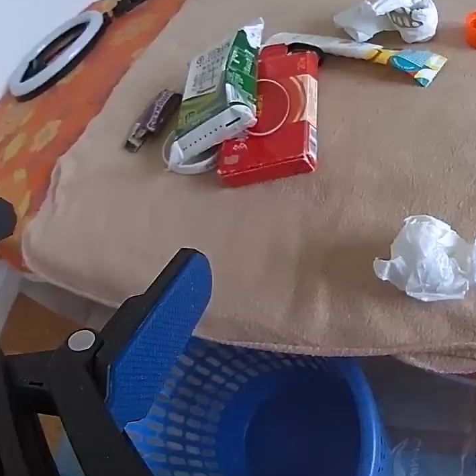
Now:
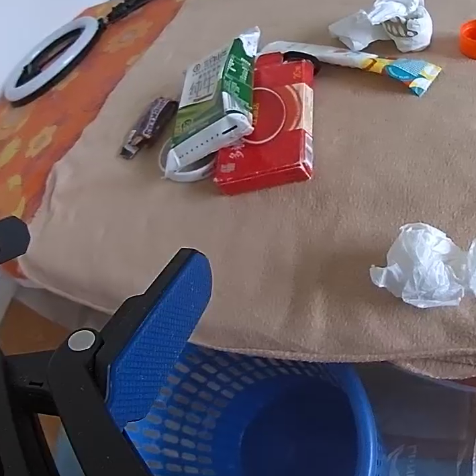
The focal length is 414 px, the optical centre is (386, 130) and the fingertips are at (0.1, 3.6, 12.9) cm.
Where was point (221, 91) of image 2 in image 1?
[225, 83]
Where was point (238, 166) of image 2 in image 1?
[241, 157]
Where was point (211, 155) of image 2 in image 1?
[214, 147]
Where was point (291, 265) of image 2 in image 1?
[294, 256]
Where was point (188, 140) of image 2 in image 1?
[191, 132]
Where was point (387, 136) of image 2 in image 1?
[391, 126]
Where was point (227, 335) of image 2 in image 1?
[230, 327]
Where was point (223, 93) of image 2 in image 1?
[227, 85]
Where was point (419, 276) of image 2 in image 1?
[423, 269]
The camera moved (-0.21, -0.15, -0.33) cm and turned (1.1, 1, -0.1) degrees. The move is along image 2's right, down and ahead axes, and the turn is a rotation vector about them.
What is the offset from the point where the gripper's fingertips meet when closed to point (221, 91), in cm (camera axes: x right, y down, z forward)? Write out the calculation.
Same point in image 1: (225, 83)
Lens distortion: too large to triangulate
Depth ≈ 31.8 cm
Right of the camera ≈ -13.4 cm
Down from the camera ≈ -3.2 cm
Offset = (right, down, depth) − fingertips = (-13.4, -3.2, 31.8) − (0.1, 3.6, 12.9) = (-13.5, -6.8, 18.9) cm
Is that point where the fingertips would close? no
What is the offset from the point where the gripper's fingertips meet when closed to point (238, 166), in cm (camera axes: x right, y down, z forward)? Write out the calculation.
Same point in image 1: (241, 157)
Lens distortion: small
Without the rotation = (241, 157) rotated by (-1.1, -1, 0.1) degrees = (233, 165)
Shift in x = 233 − 238 = -5 px, too small to triangulate
Depth ≈ 30.7 cm
Right of the camera ≈ -11.5 cm
Down from the camera ≈ 2.8 cm
Offset = (right, down, depth) − fingertips = (-11.5, 2.8, 30.7) − (0.1, 3.6, 12.9) = (-11.6, -0.8, 17.8) cm
Is that point where the fingertips would close? no
